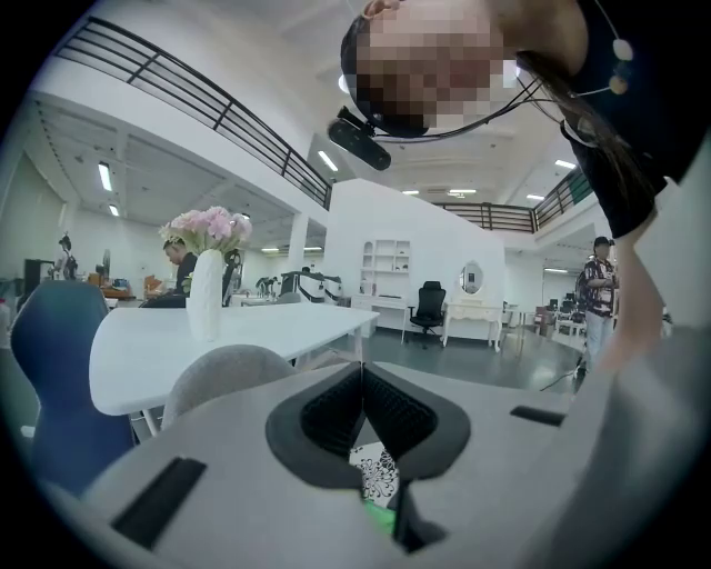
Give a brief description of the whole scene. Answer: This is a fisheye view of a bright, high-ceilinged indoor space with white walls, furniture and an upper level with dark railings. A person with a blurred face leans in close to the camera at the top, and other people are in the background. Dark gripper jaws are in the foreground.
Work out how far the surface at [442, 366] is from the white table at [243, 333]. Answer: 219 centimetres
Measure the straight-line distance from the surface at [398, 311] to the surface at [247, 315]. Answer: 291 centimetres
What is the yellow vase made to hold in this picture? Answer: The vase is actually white, and it holds flowers.
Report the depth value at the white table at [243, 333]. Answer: 37 centimetres
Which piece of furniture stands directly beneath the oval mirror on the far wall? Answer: An ornate dressing table
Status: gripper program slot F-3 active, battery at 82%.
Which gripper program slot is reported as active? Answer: The active gripper program slot is F-3.
